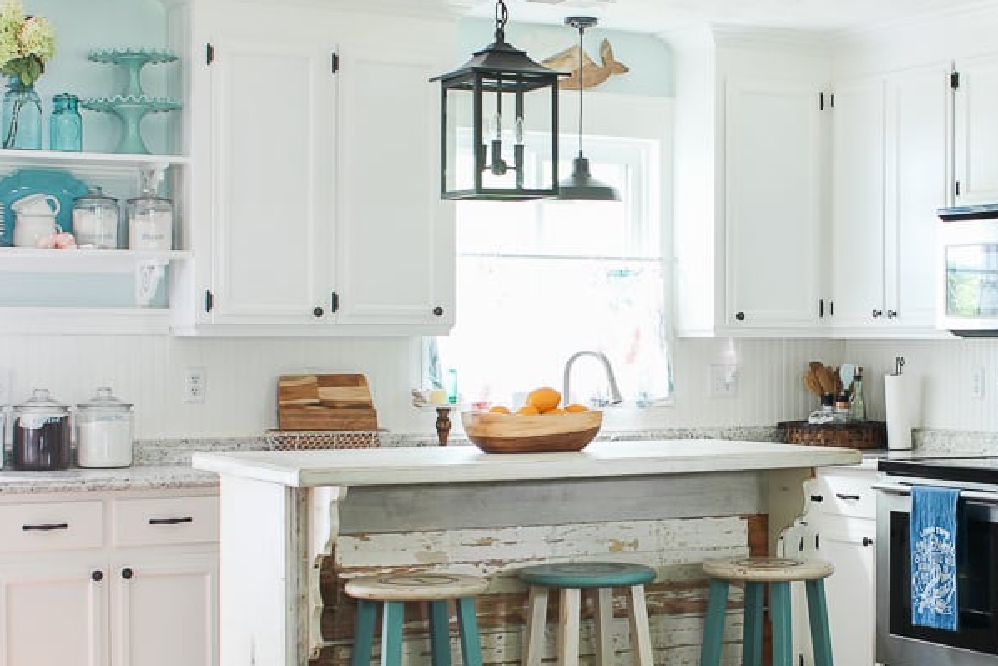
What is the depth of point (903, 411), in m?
6.58
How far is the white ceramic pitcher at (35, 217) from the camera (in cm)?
540.2
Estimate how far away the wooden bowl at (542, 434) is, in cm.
433.6
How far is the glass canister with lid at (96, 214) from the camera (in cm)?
547.7
